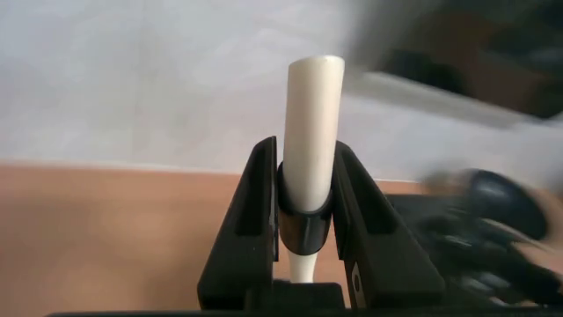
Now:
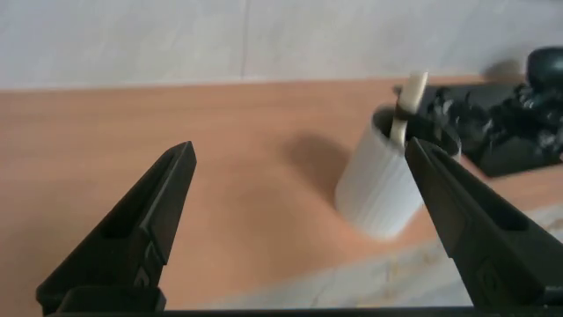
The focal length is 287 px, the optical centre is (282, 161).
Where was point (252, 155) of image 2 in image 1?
[94, 279]
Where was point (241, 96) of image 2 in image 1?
[128, 179]
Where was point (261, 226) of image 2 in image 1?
out of view
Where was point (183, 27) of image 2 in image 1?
[62, 86]
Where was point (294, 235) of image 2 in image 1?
out of view
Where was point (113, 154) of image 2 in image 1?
out of view
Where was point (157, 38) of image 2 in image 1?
[21, 92]
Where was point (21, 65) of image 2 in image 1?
out of view
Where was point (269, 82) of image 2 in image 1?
[177, 163]
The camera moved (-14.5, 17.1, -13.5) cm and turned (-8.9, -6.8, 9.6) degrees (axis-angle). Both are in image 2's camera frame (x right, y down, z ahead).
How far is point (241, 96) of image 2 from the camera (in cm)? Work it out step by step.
Match in image 1: (128, 179)
Lens distortion: small
Corrected for the turn = (128, 179) rotated by (8.9, 6.8, -9.6) degrees = (171, 156)
Parallax in x = 171 - 241 = -70 px
Pixels from centre = 171 - 282 = -111 px
Depth = (focal length · move right - pixels from centre · move ahead) / parallax = (287 · (-14.5) - (-111) · (-13.5)) / (-70) = (-4161.5 - 1498.5) / (-70) = -5660 / (-70) = 80.9 cm
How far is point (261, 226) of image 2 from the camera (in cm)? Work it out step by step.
Match in image 1: out of view, so can't triangulate
Estimated depth ≈ 51.4 cm
